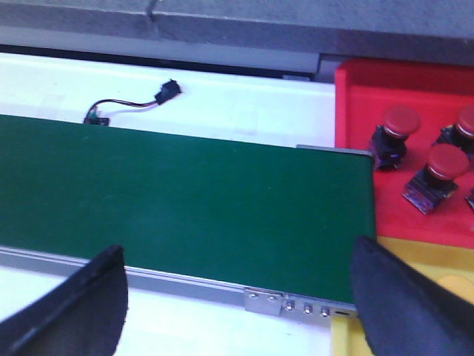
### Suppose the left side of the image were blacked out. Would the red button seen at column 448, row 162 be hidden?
No

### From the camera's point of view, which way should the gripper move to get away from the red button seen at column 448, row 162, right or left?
Left

